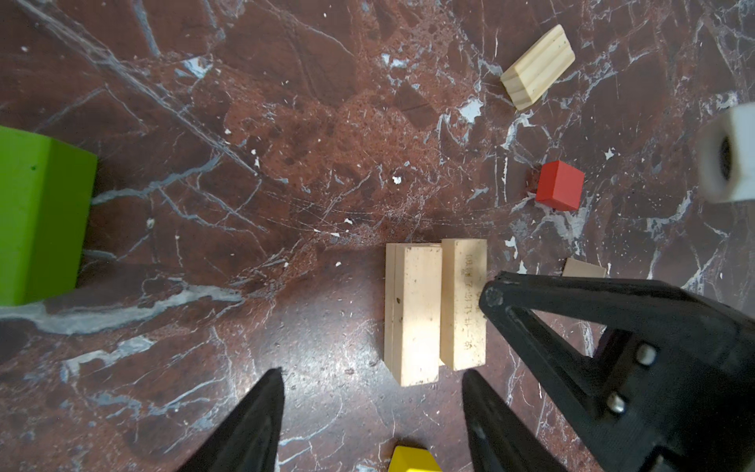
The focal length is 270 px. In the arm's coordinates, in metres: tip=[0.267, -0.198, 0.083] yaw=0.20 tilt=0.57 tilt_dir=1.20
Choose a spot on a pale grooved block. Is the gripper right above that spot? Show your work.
Pale grooved block: pixel (465, 253)
Going straight down, the gripper lands at: (333, 323)
Offset right in the picture ≈ 0.075 m
Offset up in the picture ≈ 0.042 m
Picture right, in the arm's axes = (cos(yaw), sin(yaw)) = (cos(0.20), sin(0.20)) = (0.980, 0.199)
Picture up, in the arm's axes = (-sin(yaw), cos(yaw)) = (-0.199, 0.980)
Move = offset right * picture right + offset up * picture up = 0.075 * (0.980, 0.199) + 0.042 * (-0.199, 0.980) = (0.065, 0.056) m
New position = tip + move = (0.267, -0.198) + (0.065, 0.056) = (0.332, -0.142) m
Length of the move = sqrt(0.065^2 + 0.056^2) = 0.086 m
Lined up (within 0.02 m)? 0.086 >= 0.02, so no
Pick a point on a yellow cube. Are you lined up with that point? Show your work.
Yellow cube: pixel (413, 458)
Going straight down, the gripper lands at: (333, 323)
Offset right in the picture ≈ 0.052 m
Offset up in the picture ≈ -0.086 m
Picture right, in the arm's axes = (cos(yaw), sin(yaw)) = (cos(0.20), sin(0.20)) = (0.980, 0.199)
Picture up, in the arm's axes = (-sin(yaw), cos(yaw)) = (-0.199, 0.980)
Move = offset right * picture right + offset up * picture up = 0.052 * (0.980, 0.199) + (-0.086) * (-0.199, 0.980) = (0.068, -0.074) m
New position = tip + move = (0.267, -0.198) + (0.068, -0.074) = (0.335, -0.272) m
Length of the move = sqrt(0.068^2 + (-0.074)^2) = 0.100 m
Lined up (within 0.02 m)? 0.100 >= 0.02, so no
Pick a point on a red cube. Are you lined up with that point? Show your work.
Red cube: pixel (562, 179)
Going straight down, the gripper lands at: (333, 323)
Offset right in the picture ≈ 0.177 m
Offset up in the picture ≈ 0.093 m
Picture right, in the arm's axes = (cos(yaw), sin(yaw)) = (cos(0.20), sin(0.20)) = (0.980, 0.199)
Picture up, in the arm's axes = (-sin(yaw), cos(yaw)) = (-0.199, 0.980)
Move = offset right * picture right + offset up * picture up = 0.177 * (0.980, 0.199) + 0.093 * (-0.199, 0.980) = (0.155, 0.126) m
New position = tip + move = (0.267, -0.198) + (0.155, 0.126) = (0.422, -0.072) m
Length of the move = sqrt(0.155^2 + 0.126^2) = 0.200 m
Lined up (within 0.02 m)? 0.200 >= 0.02, so no
